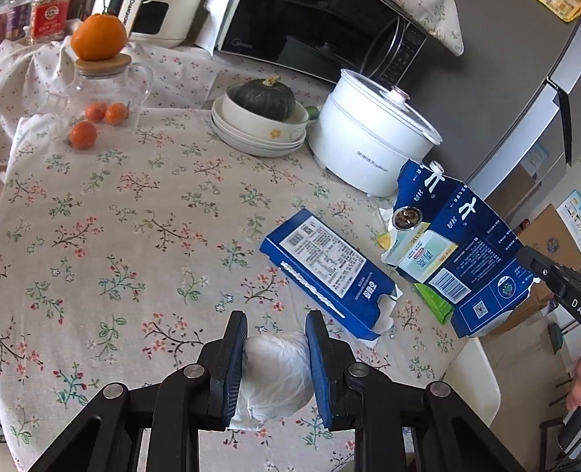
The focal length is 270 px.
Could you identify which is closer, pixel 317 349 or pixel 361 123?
pixel 317 349

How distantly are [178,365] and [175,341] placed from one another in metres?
0.021

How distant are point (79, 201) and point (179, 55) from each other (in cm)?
34.5

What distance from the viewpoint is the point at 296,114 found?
1.429ft

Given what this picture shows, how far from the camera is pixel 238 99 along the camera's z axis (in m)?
0.380

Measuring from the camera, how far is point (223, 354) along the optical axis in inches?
3.19

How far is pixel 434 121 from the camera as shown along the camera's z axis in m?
0.656

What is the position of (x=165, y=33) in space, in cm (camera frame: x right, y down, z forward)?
(-23.7, -40.5, 38.1)

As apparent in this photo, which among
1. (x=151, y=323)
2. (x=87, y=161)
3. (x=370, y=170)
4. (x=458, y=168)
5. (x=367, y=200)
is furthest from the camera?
(x=458, y=168)

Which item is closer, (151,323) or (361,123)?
(151,323)

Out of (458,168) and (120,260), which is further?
(458,168)

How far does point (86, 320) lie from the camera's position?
0.171 metres

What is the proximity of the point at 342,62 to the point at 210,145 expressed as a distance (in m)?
0.359

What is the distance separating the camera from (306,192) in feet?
1.361

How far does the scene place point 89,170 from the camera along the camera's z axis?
26.4 cm

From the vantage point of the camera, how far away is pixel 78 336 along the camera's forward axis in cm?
15.9

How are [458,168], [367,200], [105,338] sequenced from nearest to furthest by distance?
1. [105,338]
2. [367,200]
3. [458,168]

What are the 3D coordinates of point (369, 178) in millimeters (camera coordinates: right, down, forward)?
(139, -101, 455)

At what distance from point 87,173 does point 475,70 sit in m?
0.881

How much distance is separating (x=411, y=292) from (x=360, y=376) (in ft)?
1.140

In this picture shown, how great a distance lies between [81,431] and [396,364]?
1.035ft

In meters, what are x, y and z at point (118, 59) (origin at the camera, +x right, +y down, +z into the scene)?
(-0.216, -0.232, 0.241)

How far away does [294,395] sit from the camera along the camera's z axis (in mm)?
93
